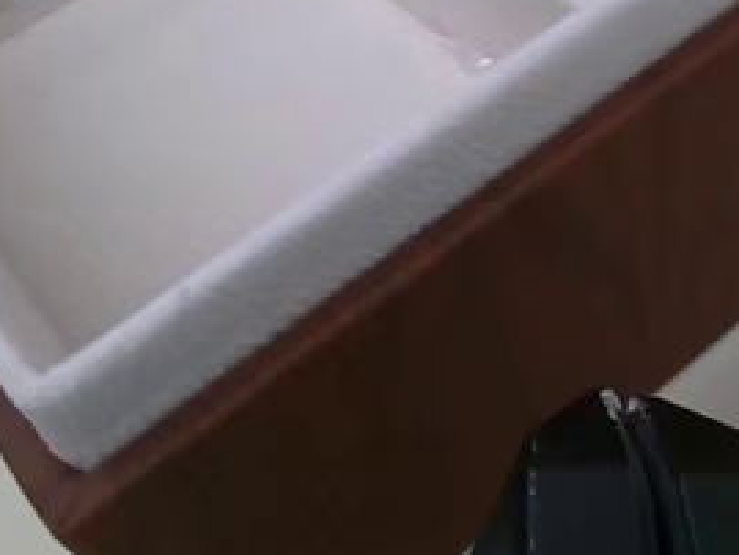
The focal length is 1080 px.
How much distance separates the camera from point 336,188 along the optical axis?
0.088m

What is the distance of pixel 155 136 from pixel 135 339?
0.344ft

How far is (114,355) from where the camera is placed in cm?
8.5

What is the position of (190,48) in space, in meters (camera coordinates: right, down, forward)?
(-0.030, -0.040, 0.196)

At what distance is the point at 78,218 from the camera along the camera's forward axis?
0.178 meters

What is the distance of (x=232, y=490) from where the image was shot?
96mm

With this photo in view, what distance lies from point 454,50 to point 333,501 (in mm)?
95

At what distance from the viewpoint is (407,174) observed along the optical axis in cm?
9.1

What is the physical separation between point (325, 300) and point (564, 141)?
26 millimetres

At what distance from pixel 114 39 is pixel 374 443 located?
122 millimetres

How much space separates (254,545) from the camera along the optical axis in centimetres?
10.3

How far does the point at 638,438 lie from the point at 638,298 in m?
0.039

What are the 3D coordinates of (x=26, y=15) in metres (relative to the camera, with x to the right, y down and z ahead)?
(-0.062, -0.048, 0.211)

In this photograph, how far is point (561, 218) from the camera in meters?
0.102

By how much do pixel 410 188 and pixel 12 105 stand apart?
0.126 meters

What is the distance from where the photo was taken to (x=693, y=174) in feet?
0.363

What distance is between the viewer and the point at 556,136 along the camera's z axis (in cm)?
9.8

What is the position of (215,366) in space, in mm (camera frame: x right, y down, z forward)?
(-12, 7, 90)
